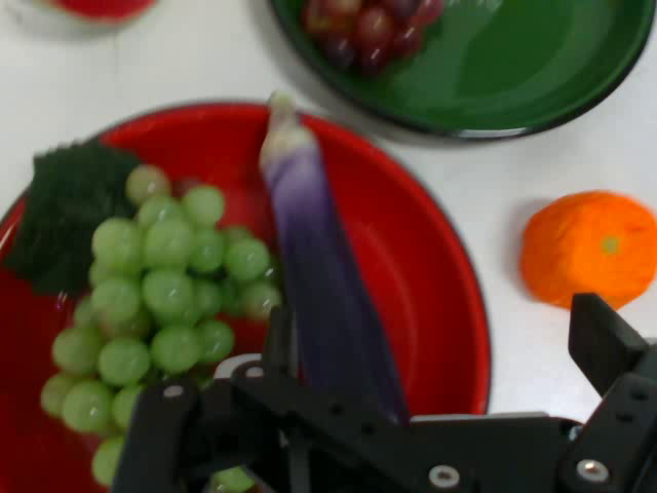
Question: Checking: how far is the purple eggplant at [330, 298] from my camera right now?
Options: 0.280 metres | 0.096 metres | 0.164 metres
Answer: 0.280 metres

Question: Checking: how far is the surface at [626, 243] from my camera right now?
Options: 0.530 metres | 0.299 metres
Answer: 0.299 metres

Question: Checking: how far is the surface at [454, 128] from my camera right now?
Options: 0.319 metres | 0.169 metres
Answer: 0.319 metres

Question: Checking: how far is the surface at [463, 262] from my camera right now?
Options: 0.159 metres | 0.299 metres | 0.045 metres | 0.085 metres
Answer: 0.299 metres

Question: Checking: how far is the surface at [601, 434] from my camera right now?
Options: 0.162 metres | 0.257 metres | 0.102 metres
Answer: 0.102 metres

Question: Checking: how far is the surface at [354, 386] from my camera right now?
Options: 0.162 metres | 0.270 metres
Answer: 0.270 metres

